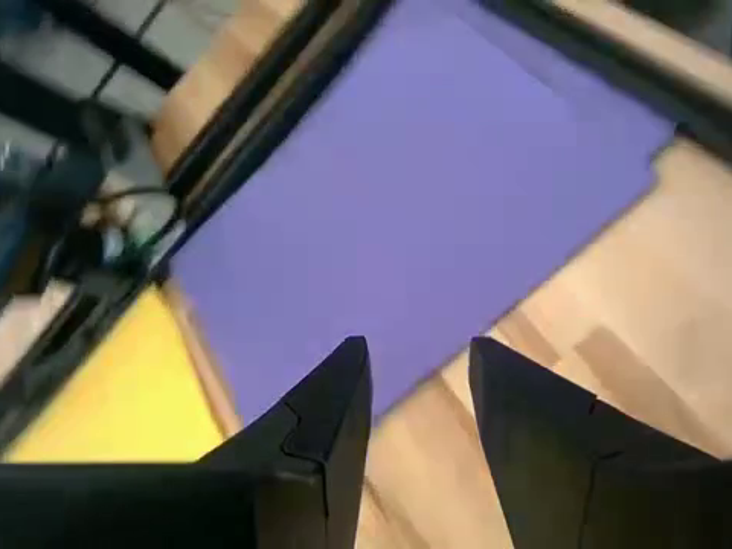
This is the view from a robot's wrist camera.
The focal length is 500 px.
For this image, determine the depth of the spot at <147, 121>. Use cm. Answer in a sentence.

The spot at <147, 121> lies at roughly 49.9 cm from the camera.

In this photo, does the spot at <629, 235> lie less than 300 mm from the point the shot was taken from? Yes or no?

Yes.

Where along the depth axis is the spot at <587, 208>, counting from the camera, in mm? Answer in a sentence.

The estimated depth of the spot at <587, 208> from the camera is 260 mm.

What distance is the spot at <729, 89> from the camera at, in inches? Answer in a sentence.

The distance between the lens and the spot at <729, 89> is 9.2 in.

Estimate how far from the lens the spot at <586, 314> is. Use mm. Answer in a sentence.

Seen from the camera, the spot at <586, 314> lies at a depth of 249 mm.

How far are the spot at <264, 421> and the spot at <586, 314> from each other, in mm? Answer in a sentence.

The segment joining the spot at <264, 421> and the spot at <586, 314> has a length of 222 mm.

